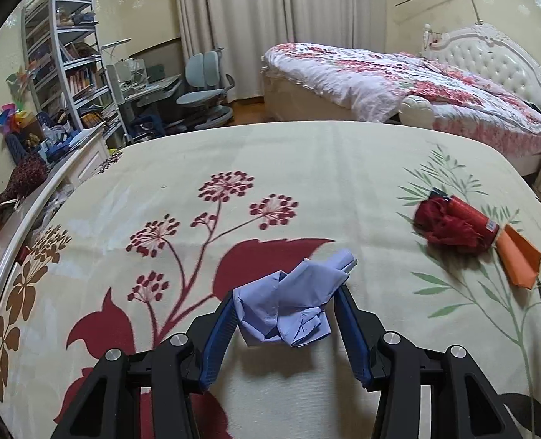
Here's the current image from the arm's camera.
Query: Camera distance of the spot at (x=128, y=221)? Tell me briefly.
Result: About 21.5 centimeters from the camera.
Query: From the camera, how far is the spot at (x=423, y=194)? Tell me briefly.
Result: About 19.1 centimeters.
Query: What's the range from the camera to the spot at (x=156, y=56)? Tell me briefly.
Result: Depth: 196.0 centimeters.
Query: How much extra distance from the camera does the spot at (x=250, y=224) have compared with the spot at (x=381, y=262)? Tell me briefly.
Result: Looks like 4.3 centimeters.
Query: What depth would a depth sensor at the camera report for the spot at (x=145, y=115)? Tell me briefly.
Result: Roughly 161.7 centimeters from the viewpoint.
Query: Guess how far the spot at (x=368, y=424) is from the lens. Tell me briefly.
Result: Approximately 7.5 centimeters.
